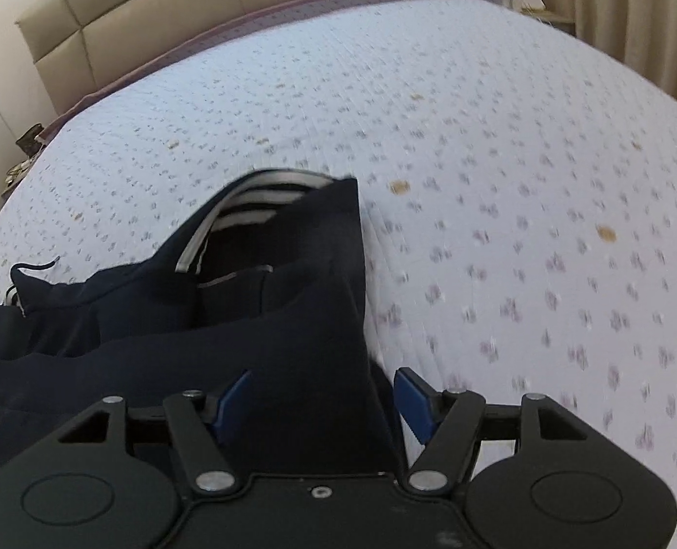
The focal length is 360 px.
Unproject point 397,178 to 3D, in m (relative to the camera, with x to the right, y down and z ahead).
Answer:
(0.069, -0.112, 0.411)

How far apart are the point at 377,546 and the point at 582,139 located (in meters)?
0.550

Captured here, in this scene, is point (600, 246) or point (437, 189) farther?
point (437, 189)

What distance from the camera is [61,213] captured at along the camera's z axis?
0.583 m

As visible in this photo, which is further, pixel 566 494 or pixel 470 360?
pixel 470 360

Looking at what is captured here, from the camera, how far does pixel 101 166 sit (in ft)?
2.183

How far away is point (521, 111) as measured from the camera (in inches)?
18.49

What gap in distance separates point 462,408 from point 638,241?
0.358 metres

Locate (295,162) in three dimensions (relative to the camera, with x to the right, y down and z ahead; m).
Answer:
(-0.056, -0.151, 0.474)

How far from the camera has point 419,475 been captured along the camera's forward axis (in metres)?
0.057

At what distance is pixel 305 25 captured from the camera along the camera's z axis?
104.4 cm

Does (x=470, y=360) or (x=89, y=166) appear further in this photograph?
(x=89, y=166)

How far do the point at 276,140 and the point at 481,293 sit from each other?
38.6 centimetres

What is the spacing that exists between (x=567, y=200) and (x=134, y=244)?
1.776 feet

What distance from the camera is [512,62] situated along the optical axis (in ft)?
1.957

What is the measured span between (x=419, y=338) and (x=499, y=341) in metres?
0.065

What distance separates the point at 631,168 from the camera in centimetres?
35.4

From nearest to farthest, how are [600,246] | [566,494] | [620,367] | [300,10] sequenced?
[566,494] < [620,367] < [600,246] < [300,10]

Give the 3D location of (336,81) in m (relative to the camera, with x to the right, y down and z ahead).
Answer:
(-0.002, -0.377, 0.642)

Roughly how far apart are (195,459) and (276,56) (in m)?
1.006

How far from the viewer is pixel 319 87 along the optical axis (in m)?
0.636

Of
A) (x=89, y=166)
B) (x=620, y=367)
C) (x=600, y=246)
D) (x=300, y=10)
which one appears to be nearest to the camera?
(x=620, y=367)

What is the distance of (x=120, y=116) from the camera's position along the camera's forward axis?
87.8 cm
